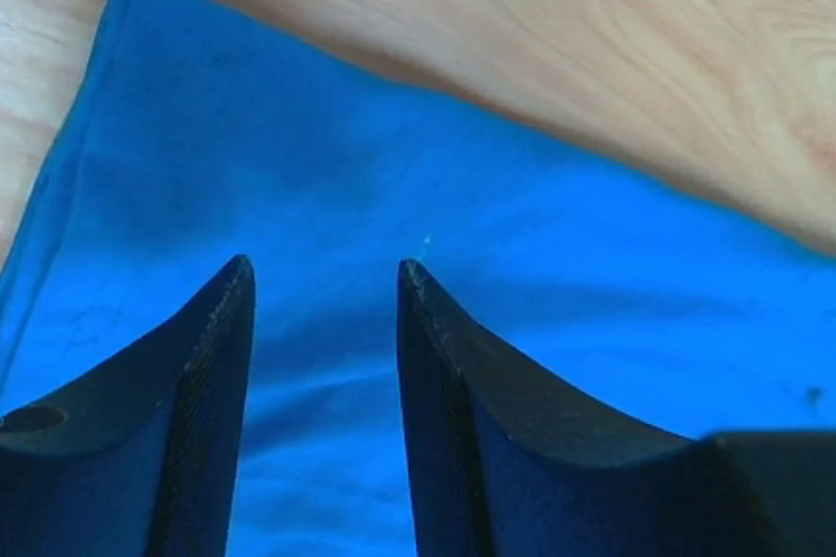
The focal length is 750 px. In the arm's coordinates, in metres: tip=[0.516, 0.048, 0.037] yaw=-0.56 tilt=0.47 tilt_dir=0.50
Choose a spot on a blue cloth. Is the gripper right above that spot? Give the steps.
Blue cloth: pixel (220, 139)
Where the gripper would land: (300, 224)
Gap right in the picture ≈ -0.017 m
Gap up in the picture ≈ 0.023 m
Picture right, in the arm's axes = (cos(yaw), sin(yaw)) = (cos(-0.56), sin(-0.56)) = (0.847, -0.531)
Picture up, in the arm's axes = (-sin(yaw), cos(yaw)) = (0.531, 0.847)
Move = gap right * picture right + gap up * picture up = -0.017 * (0.847, -0.531) + 0.023 * (0.531, 0.847) = (-0.002, 0.029) m
Target = tip + move = (0.516, 0.048) + (-0.002, 0.029) = (0.514, 0.077) m
Distance to move = sqrt((-0.002)^2 + 0.029^2) = 0.029 m
Lined up (within 0.02 m)? 0.029 >= 0.02, so no
